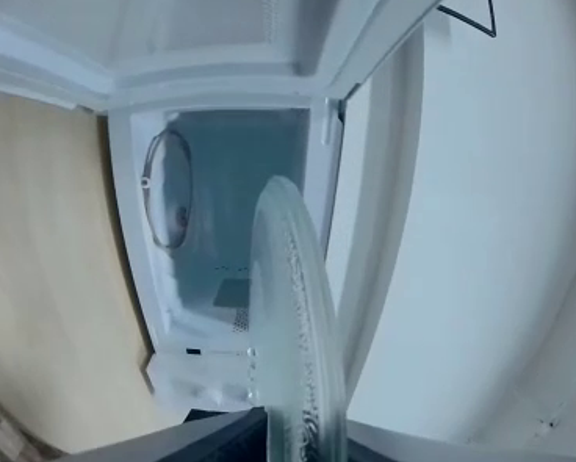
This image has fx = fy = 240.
In this photo, of pixel (468,235) and pixel (254,86), the more distant one is pixel (468,235).
The distance from the camera to pixel (421,173) comes out to 89.7 cm.
From the viewpoint of this photo, pixel (63,187) is 17.6 cm away.
